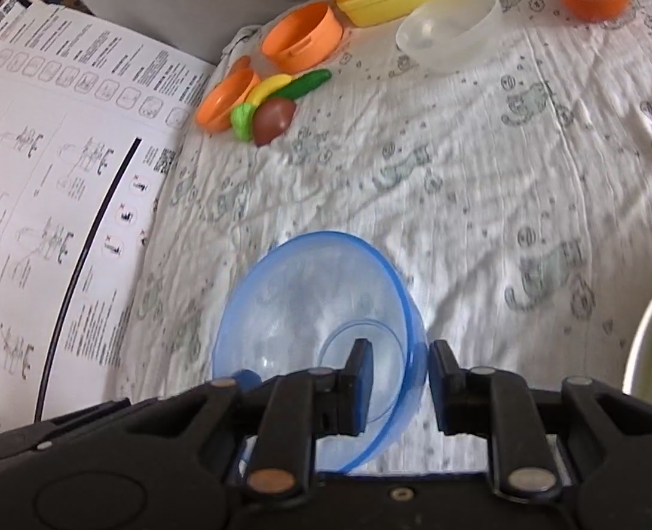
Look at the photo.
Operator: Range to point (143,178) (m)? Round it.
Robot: 0.57m
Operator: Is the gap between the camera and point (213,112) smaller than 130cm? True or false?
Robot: true
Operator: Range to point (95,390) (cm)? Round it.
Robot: 46cm
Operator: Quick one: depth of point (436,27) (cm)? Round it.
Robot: 33cm
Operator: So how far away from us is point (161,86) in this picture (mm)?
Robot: 639mm
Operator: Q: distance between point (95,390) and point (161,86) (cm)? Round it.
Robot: 46cm
